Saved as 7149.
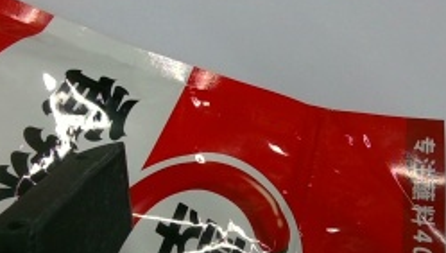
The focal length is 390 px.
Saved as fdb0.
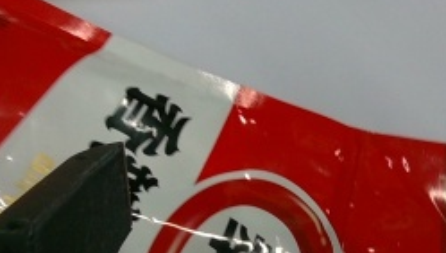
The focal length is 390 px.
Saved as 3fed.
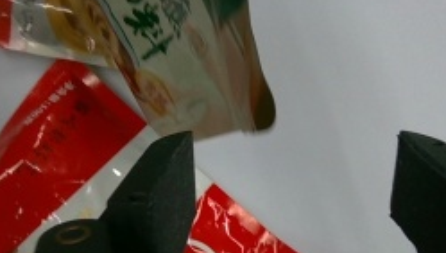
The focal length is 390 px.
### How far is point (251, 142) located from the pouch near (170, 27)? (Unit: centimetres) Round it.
15

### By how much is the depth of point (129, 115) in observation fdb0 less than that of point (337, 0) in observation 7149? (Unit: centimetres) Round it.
6

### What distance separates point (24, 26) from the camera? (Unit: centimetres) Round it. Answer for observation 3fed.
24

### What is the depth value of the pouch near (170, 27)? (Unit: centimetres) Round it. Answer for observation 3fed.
15

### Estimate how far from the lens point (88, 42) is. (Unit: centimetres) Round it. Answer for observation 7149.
16

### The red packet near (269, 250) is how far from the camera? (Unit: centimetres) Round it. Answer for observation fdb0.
13

